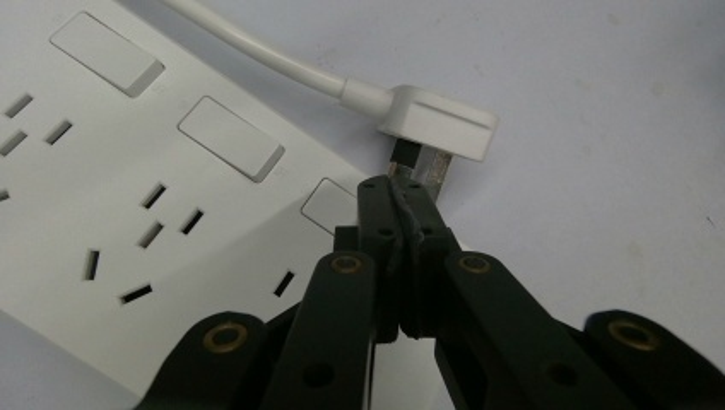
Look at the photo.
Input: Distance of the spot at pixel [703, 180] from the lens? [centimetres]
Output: I'd estimate 18.1 cm.
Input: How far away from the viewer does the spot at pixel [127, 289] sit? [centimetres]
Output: I'd say 9.8 cm.
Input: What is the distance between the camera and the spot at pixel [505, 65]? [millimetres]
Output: Depth: 169 mm.
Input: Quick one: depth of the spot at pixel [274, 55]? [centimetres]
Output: Close to 12.4 cm.
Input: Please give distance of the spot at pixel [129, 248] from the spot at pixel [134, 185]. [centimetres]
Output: My estimate is 1.8 cm.
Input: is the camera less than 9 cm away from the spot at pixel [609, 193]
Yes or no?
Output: no
